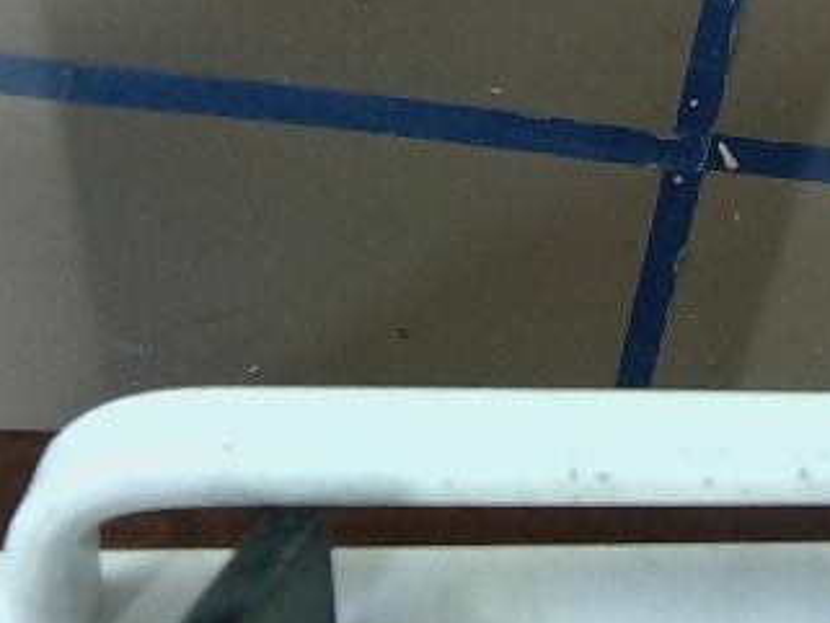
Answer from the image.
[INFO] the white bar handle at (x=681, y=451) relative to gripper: 0.0 inches left, 0.6 inches up, 0.6 inches back
